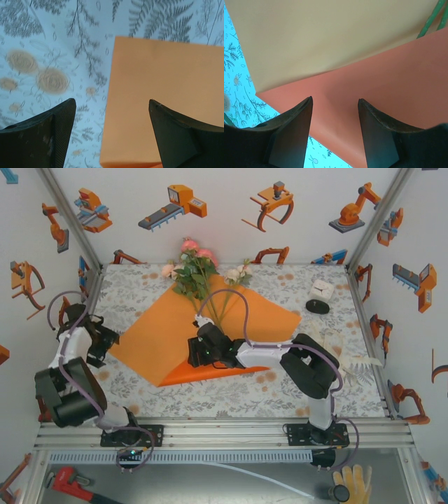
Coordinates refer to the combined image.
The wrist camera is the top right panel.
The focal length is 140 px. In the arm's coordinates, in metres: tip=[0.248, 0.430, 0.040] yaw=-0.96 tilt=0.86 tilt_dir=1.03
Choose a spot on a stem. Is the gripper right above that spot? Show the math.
Stem: at (428, 23)
Spot straight below the gripper: (340, 98)
Gap right in the picture ≈ 0.085 m
Gap up in the picture ≈ 0.077 m
Picture right, in the arm's axes = (cos(yaw), sin(yaw)) = (cos(-0.96), sin(-0.96)) = (0.574, -0.819)
Picture up, in the arm's axes = (-sin(yaw), cos(yaw)) = (0.819, 0.574)
Move = gap right × picture right + gap up × picture up = 0.085 × (0.574, -0.819) + 0.077 × (0.819, 0.574) = (0.112, -0.025) m
Goal = tip + move = (0.248, 0.430) + (0.112, -0.025) = (0.360, 0.405) m
Distance to move = √(0.112² + (-0.025)²) = 0.115 m
Lined up (within 0.02 m)? 0.115 ≥ 0.02, so no
